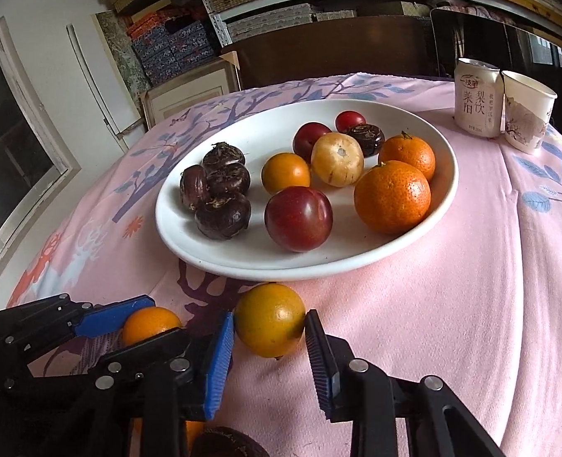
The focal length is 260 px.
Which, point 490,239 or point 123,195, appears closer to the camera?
point 490,239

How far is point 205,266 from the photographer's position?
13.3 cm

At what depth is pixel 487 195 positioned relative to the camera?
0.161m

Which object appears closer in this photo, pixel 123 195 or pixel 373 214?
pixel 373 214

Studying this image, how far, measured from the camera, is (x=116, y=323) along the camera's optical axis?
0.134 m

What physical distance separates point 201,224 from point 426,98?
37.3cm

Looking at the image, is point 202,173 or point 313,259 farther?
point 202,173

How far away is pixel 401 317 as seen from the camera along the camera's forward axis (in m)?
0.123

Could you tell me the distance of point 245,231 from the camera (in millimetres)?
189

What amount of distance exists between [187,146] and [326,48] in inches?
33.77

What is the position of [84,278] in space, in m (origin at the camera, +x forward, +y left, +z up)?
(0.225, 0.224, -0.052)

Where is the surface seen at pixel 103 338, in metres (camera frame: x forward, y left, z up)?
(0.160, 0.147, -0.088)

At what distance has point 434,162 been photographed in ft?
0.520

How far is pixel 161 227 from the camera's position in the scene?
0.567 ft

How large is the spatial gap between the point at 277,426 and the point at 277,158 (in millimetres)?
172

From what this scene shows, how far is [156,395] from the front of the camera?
54mm

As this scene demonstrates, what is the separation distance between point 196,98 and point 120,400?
1.350 m
